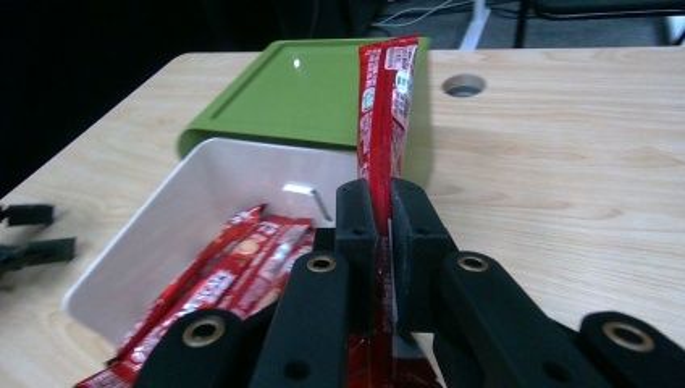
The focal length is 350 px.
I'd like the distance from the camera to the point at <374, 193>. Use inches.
4.4in
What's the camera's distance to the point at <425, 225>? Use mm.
81mm
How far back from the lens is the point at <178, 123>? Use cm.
51.4cm
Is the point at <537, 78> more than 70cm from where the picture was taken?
No
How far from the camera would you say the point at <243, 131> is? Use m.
0.217m
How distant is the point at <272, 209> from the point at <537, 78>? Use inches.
13.1in
